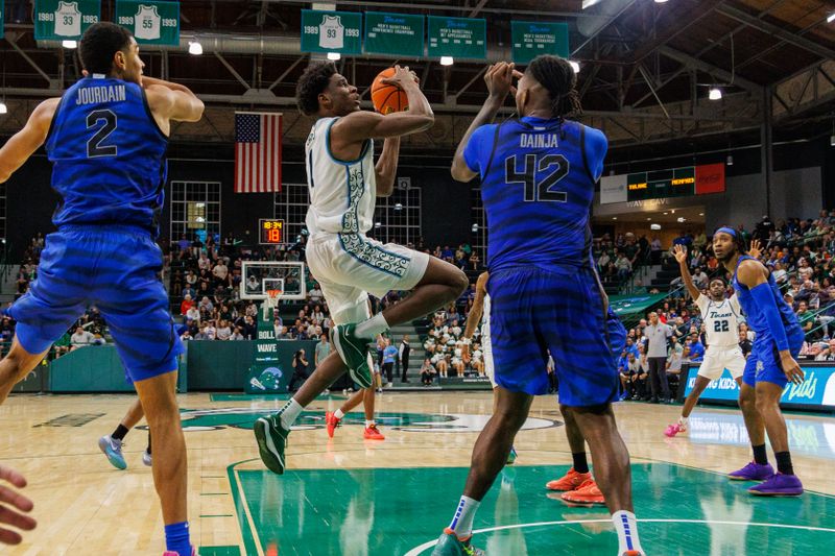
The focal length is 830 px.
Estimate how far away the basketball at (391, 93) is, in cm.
559.8
